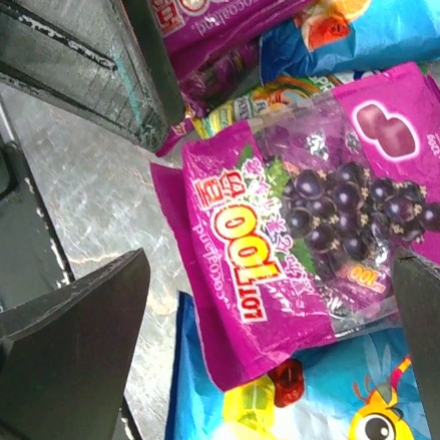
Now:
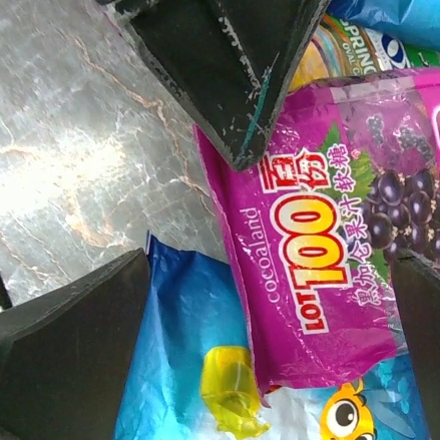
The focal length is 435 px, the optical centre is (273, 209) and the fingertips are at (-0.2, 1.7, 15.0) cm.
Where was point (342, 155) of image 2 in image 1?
[256, 167]
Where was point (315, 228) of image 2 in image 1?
[243, 230]
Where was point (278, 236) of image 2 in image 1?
[222, 244]
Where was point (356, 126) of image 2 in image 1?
[272, 142]
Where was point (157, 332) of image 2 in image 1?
[187, 365]
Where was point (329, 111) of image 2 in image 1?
[243, 136]
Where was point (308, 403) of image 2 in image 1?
[331, 418]
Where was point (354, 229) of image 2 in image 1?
[274, 224]
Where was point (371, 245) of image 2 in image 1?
[291, 236]
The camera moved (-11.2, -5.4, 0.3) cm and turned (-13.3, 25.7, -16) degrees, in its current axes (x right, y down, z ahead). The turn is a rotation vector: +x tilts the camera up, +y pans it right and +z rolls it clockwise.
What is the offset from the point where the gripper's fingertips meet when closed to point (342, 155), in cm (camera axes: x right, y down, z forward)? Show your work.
Match in image 1: (256, 167)
Lens distortion: small
Without the rotation = (256, 167) rotated by (13.3, -25.7, 16) degrees = (69, 13)
Shift in x = 69 - 342 = -273 px
Pixels from centre = 69 - 273 = -204 px
Depth = (focal length * move right - pixels from centre * move ahead) / shift = (435 * (-11.2) - (-204) * 0.3) / (-273) = (-4872 - (-61.2)) / (-273) = -4810.8 / (-273) = 17.6 cm
Right of the camera = (x - centre x) * depth / focal length = (342 - 273) * 17.6 / 435 = 2.8 cm
Down from the camera = (y - centre y) * depth / focal length = (155 - 209) * 17.6 / 435 = -2.2 cm
From the fingertips = (right, down, depth) - fingertips = (2.8, -2.2, 17.6) - (-0.2, 1.7, 15.0) = (3.0, -3.9, 2.6) cm
Is that point where the fingertips would close? no
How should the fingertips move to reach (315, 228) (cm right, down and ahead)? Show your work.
Match in image 1: (243, 230)
Lens distortion: small
Without the rotation = (243, 230) rotated by (13.3, -25.7, 16) degrees = (34, 81)
Shift in x = 34 - 315 = -281 px
Pixels from centre = 34 - 273 = -239 px
Depth = (focal length * move right - pixels from centre * move ahead) / shift = (435 * (-11.2) - (-239) * 0.3) / (-281) = (-4872 - (-71.7)) / (-281) = -4800.3 / (-281) = 17.1 cm
Right of the camera = (x - centre x) * depth / focal length = (315 - 273) * 17.1 / 435 = 1.7 cm
Down from the camera = (y - centre y) * depth / focal length = (228 - 209) * 17.1 / 435 = 0.7 cm
From the fingertips = (right, down, depth) - fingertips = (1.7, 0.7, 17.1) - (-0.2, 1.7, 15.0) = (1.9, -1.0, 2.1) cm
Is that point where the fingertips would close? no
